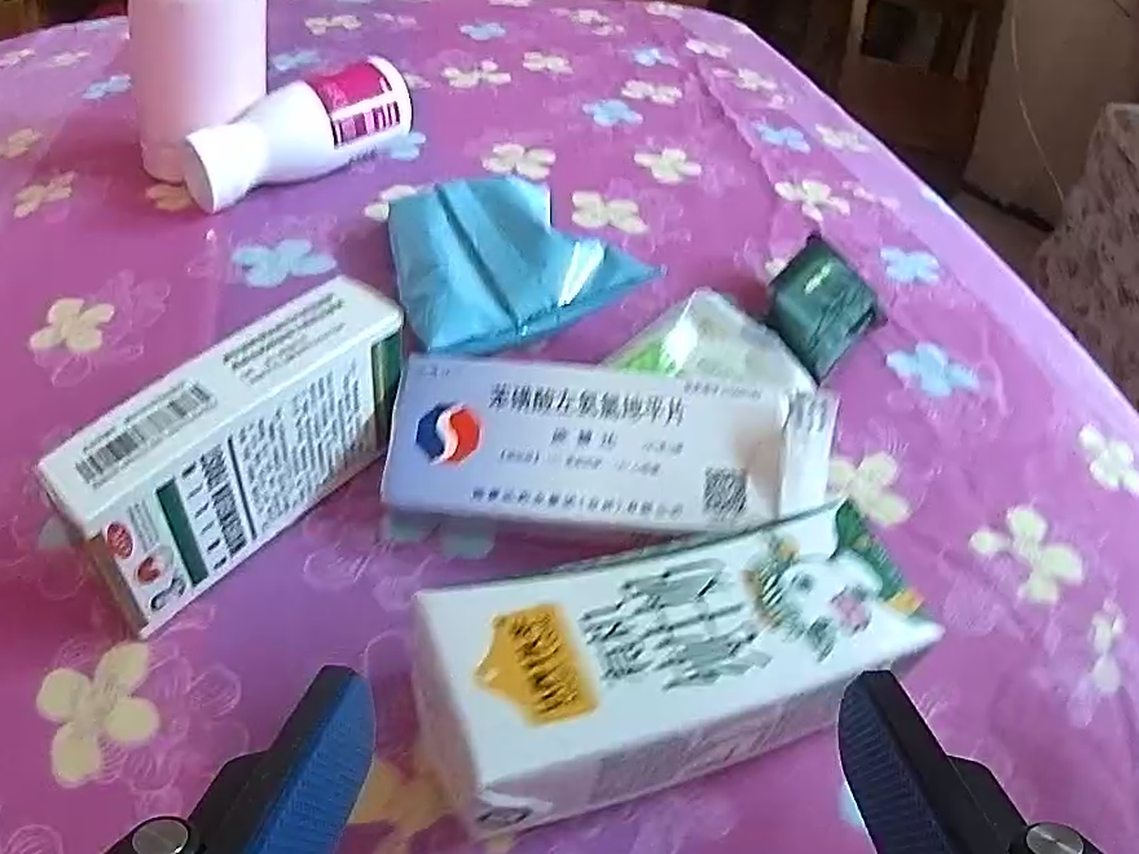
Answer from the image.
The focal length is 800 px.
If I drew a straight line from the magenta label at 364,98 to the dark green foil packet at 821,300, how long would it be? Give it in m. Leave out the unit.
0.228

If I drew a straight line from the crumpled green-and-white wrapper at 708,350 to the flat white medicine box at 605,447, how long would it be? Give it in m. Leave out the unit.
0.069

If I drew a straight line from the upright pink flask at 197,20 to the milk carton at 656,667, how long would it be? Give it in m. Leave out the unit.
0.333

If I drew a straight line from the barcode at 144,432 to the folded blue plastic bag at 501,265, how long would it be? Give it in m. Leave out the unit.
0.152

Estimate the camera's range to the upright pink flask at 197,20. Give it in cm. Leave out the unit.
27.7

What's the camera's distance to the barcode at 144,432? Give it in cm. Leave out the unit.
16.6

